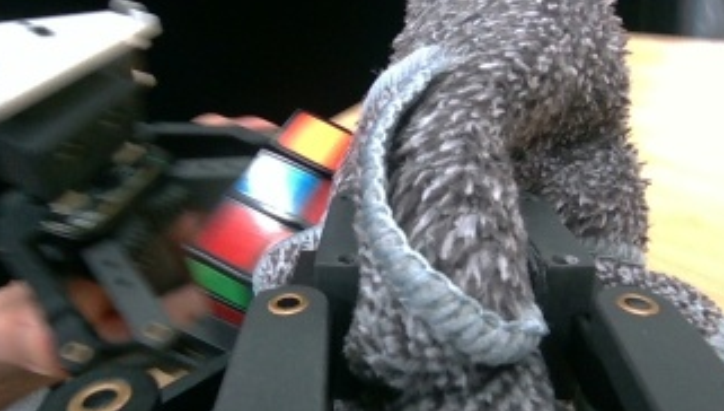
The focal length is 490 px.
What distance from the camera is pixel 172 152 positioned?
20.4cm

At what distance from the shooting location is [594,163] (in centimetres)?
11.1

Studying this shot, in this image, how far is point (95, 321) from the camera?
0.172 m

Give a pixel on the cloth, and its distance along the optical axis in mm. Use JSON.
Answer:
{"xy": [481, 197], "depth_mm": 71}

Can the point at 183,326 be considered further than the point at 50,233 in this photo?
No

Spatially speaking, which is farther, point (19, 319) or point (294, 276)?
point (19, 319)

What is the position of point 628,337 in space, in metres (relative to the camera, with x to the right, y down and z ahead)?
(0.035, 0.017, 0.062)

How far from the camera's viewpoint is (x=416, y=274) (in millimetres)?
67

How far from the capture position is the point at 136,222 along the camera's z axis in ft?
0.599

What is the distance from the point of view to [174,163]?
19.7cm

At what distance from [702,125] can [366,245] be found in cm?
37.9

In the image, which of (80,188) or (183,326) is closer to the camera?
(183,326)

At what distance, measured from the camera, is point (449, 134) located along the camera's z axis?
0.076 m

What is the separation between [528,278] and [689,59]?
476mm

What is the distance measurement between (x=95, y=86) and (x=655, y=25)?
1421mm

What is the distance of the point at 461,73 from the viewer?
0.271 ft

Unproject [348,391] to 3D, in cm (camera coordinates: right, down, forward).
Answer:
(-0.2, 2.9, 7.6)

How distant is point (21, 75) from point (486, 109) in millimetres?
132
